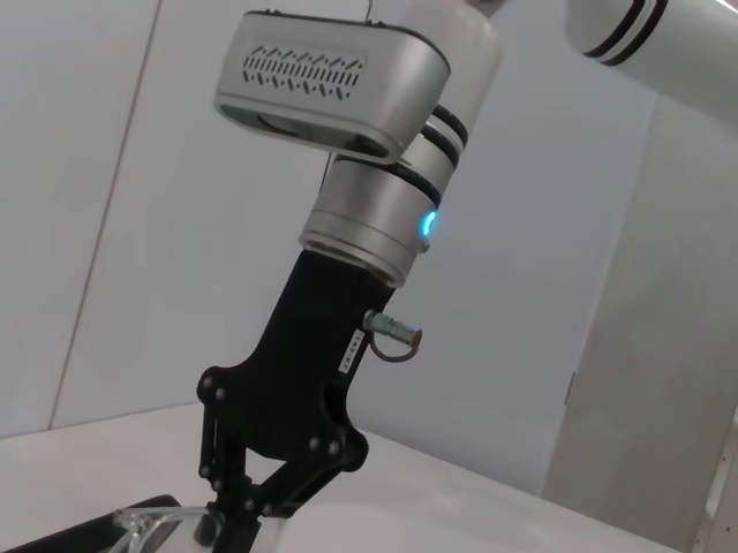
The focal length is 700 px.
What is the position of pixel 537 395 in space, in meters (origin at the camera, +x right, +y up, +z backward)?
(0.228, -0.150, -0.912)

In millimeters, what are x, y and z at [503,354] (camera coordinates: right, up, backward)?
(186, -98, -922)

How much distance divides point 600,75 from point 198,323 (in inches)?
22.79

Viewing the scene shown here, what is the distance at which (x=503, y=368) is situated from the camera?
3.024ft

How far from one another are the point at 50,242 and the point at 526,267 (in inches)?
22.71

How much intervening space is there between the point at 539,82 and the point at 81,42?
0.58m

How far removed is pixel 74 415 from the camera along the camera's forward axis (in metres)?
0.67

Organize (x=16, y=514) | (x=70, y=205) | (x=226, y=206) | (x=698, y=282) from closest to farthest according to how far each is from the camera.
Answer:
(x=16, y=514), (x=70, y=205), (x=226, y=206), (x=698, y=282)

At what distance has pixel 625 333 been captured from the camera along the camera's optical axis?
1.72m

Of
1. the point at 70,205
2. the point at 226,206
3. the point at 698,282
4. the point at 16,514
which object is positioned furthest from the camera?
the point at 698,282

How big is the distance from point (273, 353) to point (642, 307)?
159.0 cm

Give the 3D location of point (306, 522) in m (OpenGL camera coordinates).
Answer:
(-0.047, -0.206, -0.598)

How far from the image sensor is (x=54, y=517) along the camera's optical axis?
491 mm

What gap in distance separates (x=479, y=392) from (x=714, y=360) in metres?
1.05

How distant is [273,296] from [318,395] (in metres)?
0.67

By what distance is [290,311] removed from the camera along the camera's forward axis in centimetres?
30.7

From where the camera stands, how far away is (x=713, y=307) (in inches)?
67.06

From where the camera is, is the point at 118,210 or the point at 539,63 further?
the point at 539,63

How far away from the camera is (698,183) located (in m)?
1.72

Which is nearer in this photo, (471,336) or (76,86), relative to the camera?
(76,86)

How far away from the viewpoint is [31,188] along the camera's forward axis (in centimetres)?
54.1

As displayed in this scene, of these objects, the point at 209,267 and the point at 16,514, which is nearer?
the point at 16,514

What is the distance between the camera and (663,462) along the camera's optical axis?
1.77m
